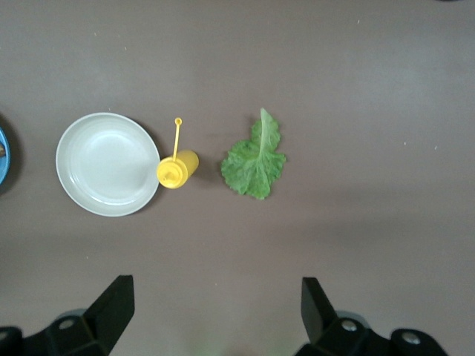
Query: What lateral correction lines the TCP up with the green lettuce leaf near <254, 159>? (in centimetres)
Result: right: 4.4
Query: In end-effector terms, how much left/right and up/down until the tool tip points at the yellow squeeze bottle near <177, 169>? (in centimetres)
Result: left: 7.7, up: 4.4
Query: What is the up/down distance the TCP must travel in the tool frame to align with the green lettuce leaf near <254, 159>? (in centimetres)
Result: up: 5.2
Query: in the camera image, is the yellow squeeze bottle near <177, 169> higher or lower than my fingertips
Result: Higher.
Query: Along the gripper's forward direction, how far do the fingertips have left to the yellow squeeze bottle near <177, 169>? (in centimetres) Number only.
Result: 26.0
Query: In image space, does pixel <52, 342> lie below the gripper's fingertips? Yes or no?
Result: Yes.
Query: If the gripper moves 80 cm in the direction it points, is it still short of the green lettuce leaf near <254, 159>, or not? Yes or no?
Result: No.
